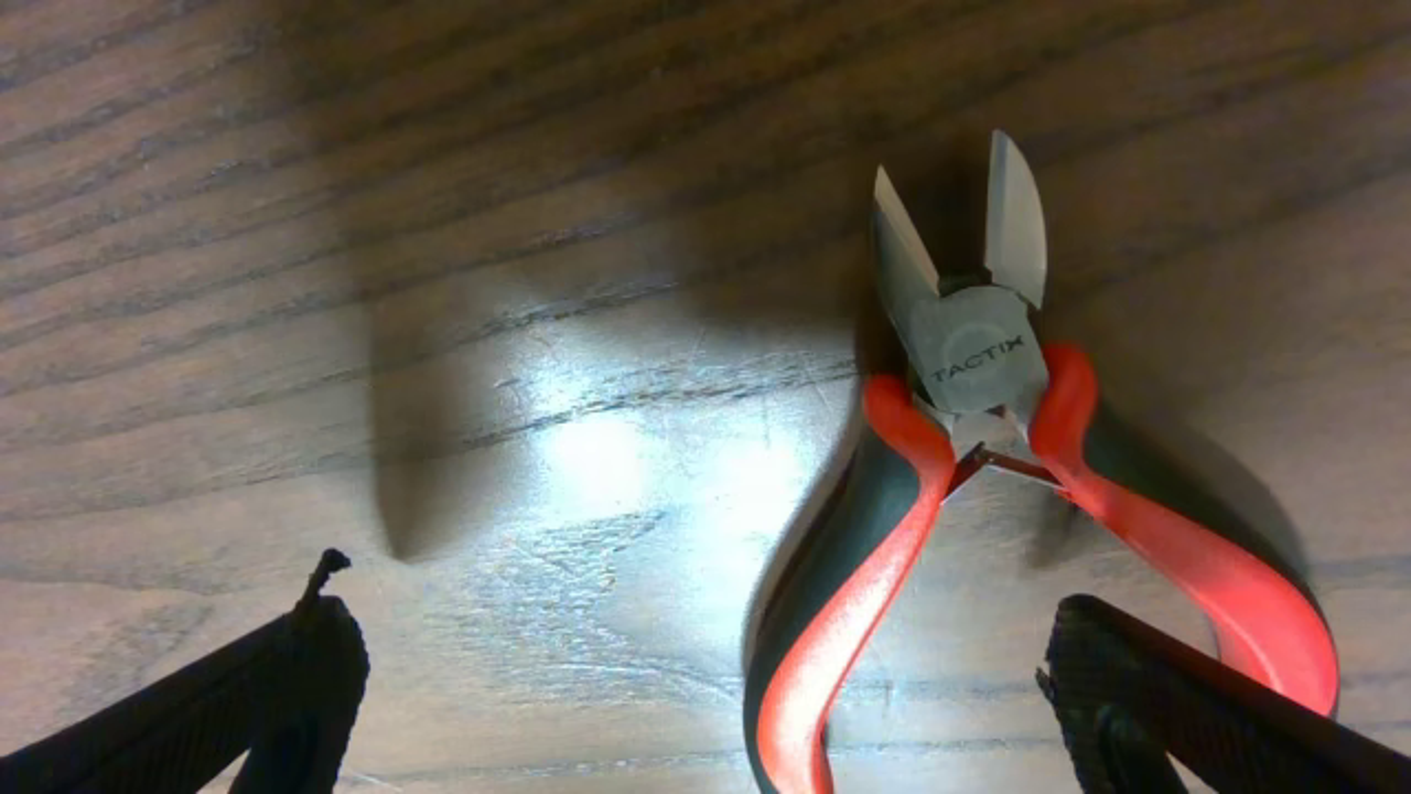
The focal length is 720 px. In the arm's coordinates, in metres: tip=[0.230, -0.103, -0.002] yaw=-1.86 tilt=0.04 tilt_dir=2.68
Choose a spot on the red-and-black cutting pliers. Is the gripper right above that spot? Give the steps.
Red-and-black cutting pliers: at (982, 365)
Spot straight below the gripper: (698, 586)
Error right in the picture ≈ 0.030 m
Error up in the picture ≈ 0.041 m
Picture right, in the arm's axes = (cos(yaw), sin(yaw)) = (cos(-1.86), sin(-1.86)) = (-0.285, -0.958)
Picture up, in the arm's axes = (-sin(yaw), cos(yaw)) = (0.958, -0.285)
Move = error right * picture right + error up * picture up = 0.030 * (-0.285, -0.958) + 0.041 * (0.958, -0.285) = (0.031, -0.040) m
Target = tip + move = (0.230, -0.103) + (0.031, -0.040) = (0.261, -0.143) m
Distance to move = sqrt(0.031^2 + (-0.040)^2) = 0.051 m
Lined up (within 0.02 m)? 0.051 >= 0.02, so no
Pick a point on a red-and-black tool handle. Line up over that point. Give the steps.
Red-and-black tool handle: at (1138, 495)
Spot straight below the gripper: (698, 586)
Error right in the picture ≈ 0.052 m
Error up in the picture ≈ 0.025 m
Picture right, in the arm's axes = (cos(yaw), sin(yaw)) = (cos(-1.86), sin(-1.86)) = (-0.285, -0.958)
Picture up, in the arm's axes = (-sin(yaw), cos(yaw)) = (0.958, -0.285)
Move = error right * picture right + error up * picture up = 0.052 * (-0.285, -0.958) + 0.025 * (0.958, -0.285) = (0.009, -0.057) m
Target = tip + move = (0.230, -0.103) + (0.009, -0.057) = (0.239, -0.160) m
Distance to move = sqrt(0.009^2 + (-0.057)^2) = 0.058 m
Lined up already (within 0.02 m)? 0.058 >= 0.02, so no
